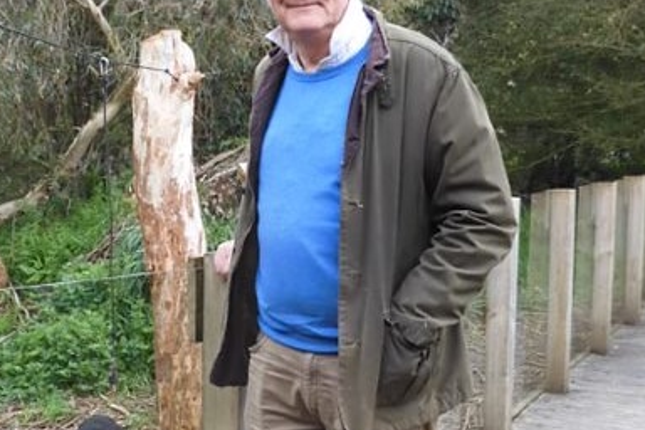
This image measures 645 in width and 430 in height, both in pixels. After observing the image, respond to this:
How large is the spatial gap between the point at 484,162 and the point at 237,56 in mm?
7003

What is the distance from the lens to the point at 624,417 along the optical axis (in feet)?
18.2

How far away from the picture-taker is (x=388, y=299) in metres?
2.23

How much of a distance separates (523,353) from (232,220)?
2.88m

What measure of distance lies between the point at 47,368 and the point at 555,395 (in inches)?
134

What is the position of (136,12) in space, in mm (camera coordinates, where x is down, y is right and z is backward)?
(-1602, -1467, -8624)

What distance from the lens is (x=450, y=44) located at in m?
12.2

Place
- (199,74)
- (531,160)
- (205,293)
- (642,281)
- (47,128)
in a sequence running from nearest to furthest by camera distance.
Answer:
1. (205,293)
2. (199,74)
3. (642,281)
4. (47,128)
5. (531,160)

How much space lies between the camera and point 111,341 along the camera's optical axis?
402 cm

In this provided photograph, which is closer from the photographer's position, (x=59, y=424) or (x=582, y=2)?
(x=59, y=424)

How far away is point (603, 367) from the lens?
664cm

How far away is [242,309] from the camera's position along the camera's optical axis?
2.61 metres

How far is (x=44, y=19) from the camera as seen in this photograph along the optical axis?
882 centimetres

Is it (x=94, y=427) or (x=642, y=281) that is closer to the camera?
(x=94, y=427)

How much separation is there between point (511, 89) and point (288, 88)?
9.59 meters

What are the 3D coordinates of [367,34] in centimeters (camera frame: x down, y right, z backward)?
(-38, 9, -233)

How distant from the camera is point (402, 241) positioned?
2.30 metres

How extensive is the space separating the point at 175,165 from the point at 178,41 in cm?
58

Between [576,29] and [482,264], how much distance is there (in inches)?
351

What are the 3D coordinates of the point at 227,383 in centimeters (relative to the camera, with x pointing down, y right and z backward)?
(41, -23, -267)

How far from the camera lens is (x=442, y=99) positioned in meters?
2.24

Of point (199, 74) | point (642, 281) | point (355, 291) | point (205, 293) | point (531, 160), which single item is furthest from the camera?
point (531, 160)
